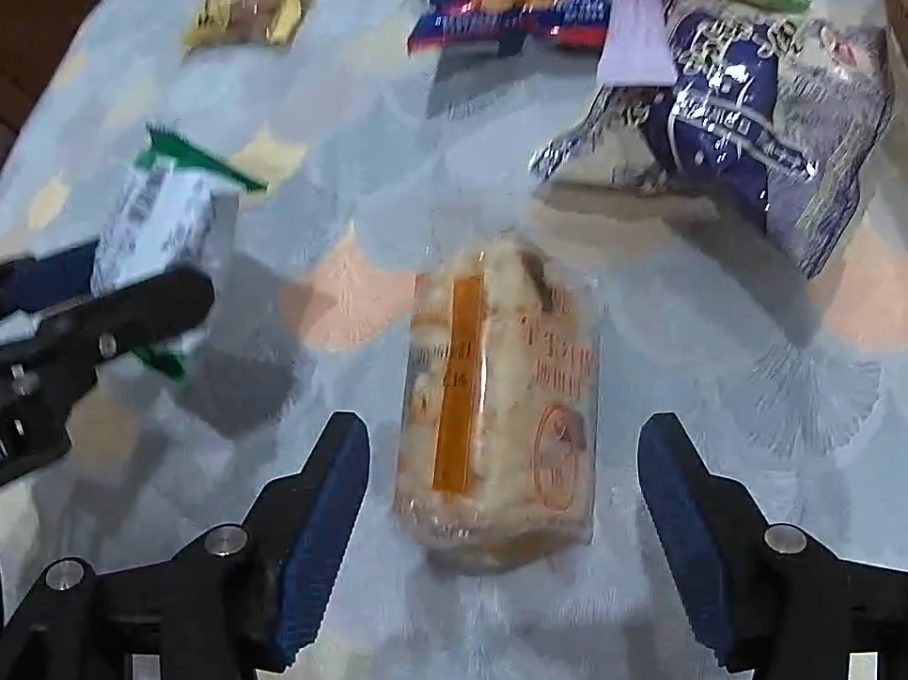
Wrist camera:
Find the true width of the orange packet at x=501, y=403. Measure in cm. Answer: Something like 5.1 cm.
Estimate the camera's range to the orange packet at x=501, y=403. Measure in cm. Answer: The orange packet at x=501, y=403 sits about 13.4 cm away.
